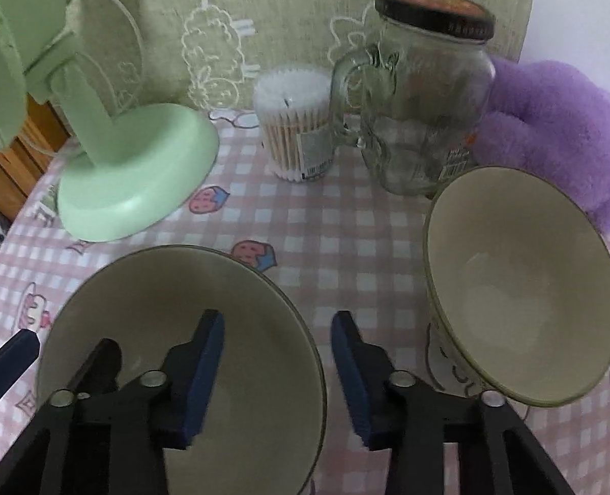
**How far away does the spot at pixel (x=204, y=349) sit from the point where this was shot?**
About 8.8 centimeters.

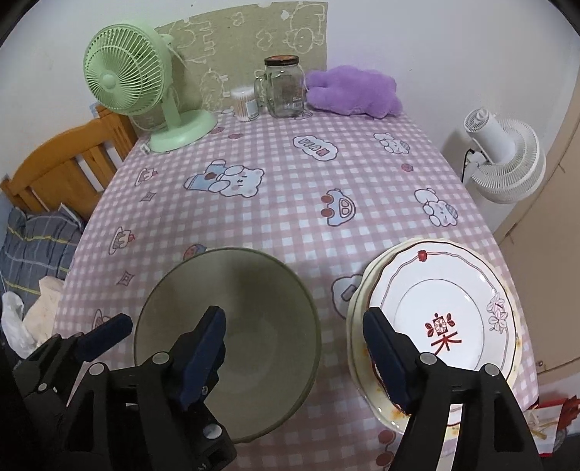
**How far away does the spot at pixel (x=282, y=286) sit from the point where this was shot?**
About 14.6 centimeters.

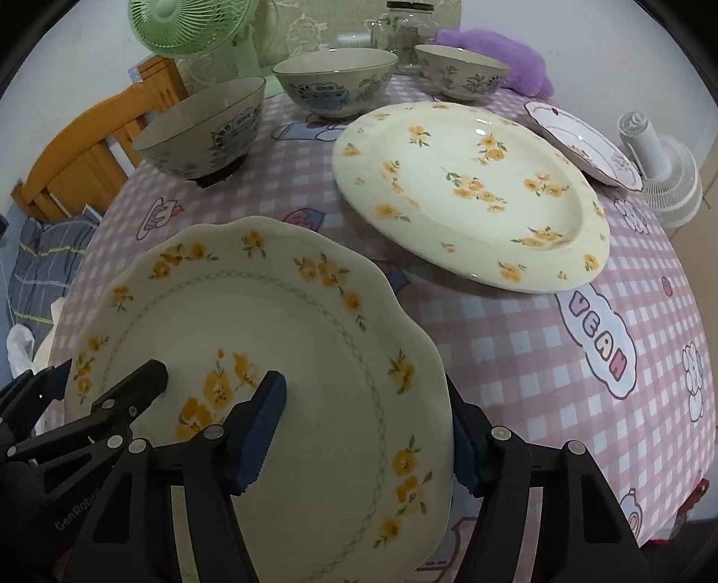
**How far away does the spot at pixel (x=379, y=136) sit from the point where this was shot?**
About 17.2 centimeters.

